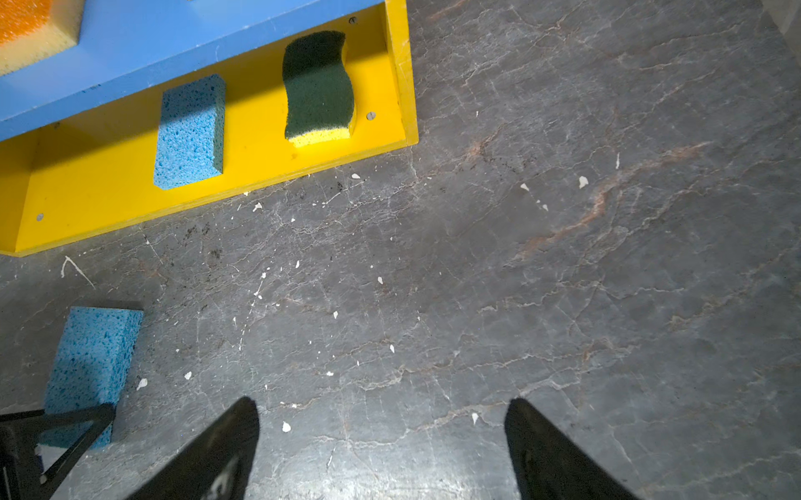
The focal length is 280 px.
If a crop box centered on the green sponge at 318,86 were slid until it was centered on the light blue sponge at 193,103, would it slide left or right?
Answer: Left
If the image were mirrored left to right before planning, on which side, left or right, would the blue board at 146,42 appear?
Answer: Right
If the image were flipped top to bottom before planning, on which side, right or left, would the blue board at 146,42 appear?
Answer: Left
